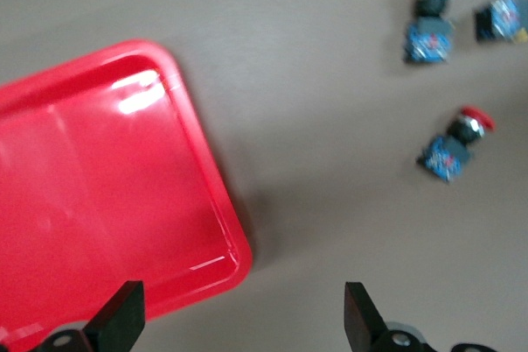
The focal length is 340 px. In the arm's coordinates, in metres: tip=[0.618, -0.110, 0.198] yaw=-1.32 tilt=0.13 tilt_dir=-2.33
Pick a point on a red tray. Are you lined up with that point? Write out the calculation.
Red tray: pixel (105, 193)
Spot straight below the gripper: (243, 182)
Error right in the image ≈ -0.145 m
Error up in the image ≈ -0.007 m
Image right, in the arm's axes = (cos(yaw), sin(yaw)) = (cos(-1.32), sin(-1.32)) = (0.248, -0.969)
Image up, in the arm's axes = (-sin(yaw), cos(yaw)) = (0.969, 0.248)
Move = error right × image right + error up × image up = -0.145 × (0.248, -0.969) + (-0.007) × (0.969, 0.248) = (-0.043, 0.139) m
New position = tip + move = (0.618, -0.110) + (-0.043, 0.139) = (0.575, 0.029) m
Length of the move = √((-0.043)² + 0.139²) = 0.145 m
Lined up (within 0.02 m)? 0.145 ≥ 0.02, so no
